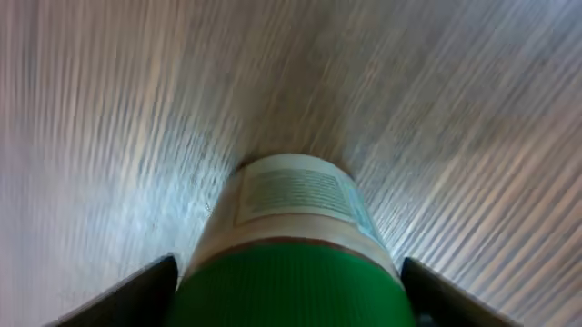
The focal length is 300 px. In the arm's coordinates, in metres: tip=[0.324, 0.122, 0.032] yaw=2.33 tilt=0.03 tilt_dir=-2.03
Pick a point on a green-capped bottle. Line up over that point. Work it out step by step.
Green-capped bottle: at (296, 209)
Going straight down, the gripper lands at: (289, 199)
Gap right in the picture ≈ 0.003 m
Gap up in the picture ≈ 0.023 m, ignoring height (the point only appears below the landing spot because of the viewpoint)
Picture right, in the arm's axes = (cos(yaw), sin(yaw)) = (cos(2.33), sin(2.33)) = (-0.688, 0.725)
Picture up, in the arm's axes = (-sin(yaw), cos(yaw)) = (-0.725, -0.688)
Move = gap right × picture right + gap up × picture up = 0.003 × (-0.688, 0.725) + 0.023 × (-0.725, -0.688) = (-0.019, -0.014) m
Target = tip + move = (0.324, 0.122) + (-0.019, -0.014) = (0.305, 0.108) m
Length of the move = √((-0.019)² + (-0.014)²) = 0.024 m
Lined up to begin with (within 0.02 m)? 0.024 ≥ 0.02, so no
